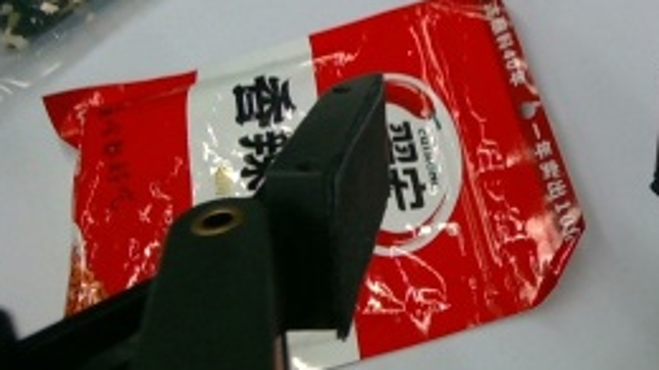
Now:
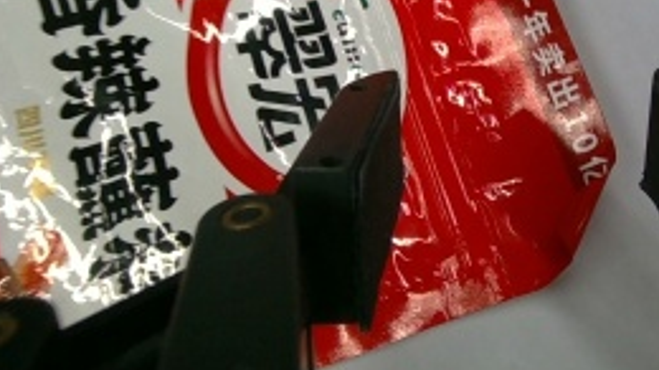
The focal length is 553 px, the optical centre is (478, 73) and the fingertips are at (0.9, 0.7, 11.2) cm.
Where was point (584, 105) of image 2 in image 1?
[568, 197]
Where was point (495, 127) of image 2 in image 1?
[513, 205]
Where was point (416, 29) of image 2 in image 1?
[470, 144]
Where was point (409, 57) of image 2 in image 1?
[463, 161]
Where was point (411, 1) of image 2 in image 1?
[468, 128]
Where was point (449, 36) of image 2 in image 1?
[490, 150]
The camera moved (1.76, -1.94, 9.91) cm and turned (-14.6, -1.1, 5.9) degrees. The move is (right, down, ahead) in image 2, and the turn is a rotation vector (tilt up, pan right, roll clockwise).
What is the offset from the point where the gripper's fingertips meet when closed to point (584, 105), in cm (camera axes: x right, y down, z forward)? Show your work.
Match in image 1: (568, 197)
Lens distortion: small
Corrected for the turn = (568, 197) rotated by (14.6, 1.1, -5.9) degrees = (582, 44)
Disparity in y = 44 - 105 = -61 px
Pixels from centre = 44 - 73 = -29 px
Depth = (focal length × move down - pixels from centre × move ahead) / disparity = (553 × (-1.94) - (-29) × 9.91) / (-61) = (-1072.82 - (-287.39)) / (-61) = -785.43 / (-61) = 12.9 cm
Right of the camera = (x - centre x) × depth / focal length = (584 - 478) × 12.9 / 553 = 2.5 cm
Down from the camera = (y - centre y) × depth / focal length = (105 - 73) × 12.9 / 553 = 0.7 cm
From the fingertips = (right, down, depth) - fingertips = (2.5, 0.7, 12.9) - (0.9, 0.7, 11.2) = (1.6, 0.0, 1.7) cm
Between the fingers? maybe
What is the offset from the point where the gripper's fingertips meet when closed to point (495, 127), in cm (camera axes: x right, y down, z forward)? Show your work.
Match in image 1: (513, 205)
Lens distortion: small
Corrected for the turn = (513, 205) rotated by (14.6, 1.1, -5.9) degrees = (529, 57)
Disparity in y = 57 - 127 = -70 px
Pixels from centre = 57 - 73 = -16 px
Depth = (focal length × move down - pixels from centre × move ahead) / disparity = (553 × (-1.94) - (-16) × 9.91) / (-70) = (-1072.82 - (-158.56)) / (-70) = -914.26 / (-70) = 13.1 cm
Right of the camera = (x - centre x) × depth / focal length = (495 - 478) × 13.1 / 553 = 0.4 cm
Down from the camera = (y - centre y) × depth / focal length = (127 - 73) × 13.1 / 553 = 1.3 cm
From the fingertips = (right, down, depth) - fingertips = (0.4, 1.3, 13.1) - (0.9, 0.7, 11.2) = (-0.5, 0.6, 1.9) cm
Between the fingers? maybe
